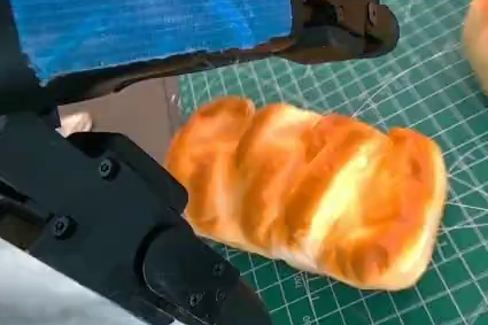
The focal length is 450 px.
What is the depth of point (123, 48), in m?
0.061
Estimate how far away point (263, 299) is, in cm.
18.3
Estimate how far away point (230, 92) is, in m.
0.260
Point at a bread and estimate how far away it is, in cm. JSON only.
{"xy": [337, 198], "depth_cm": 14.5}
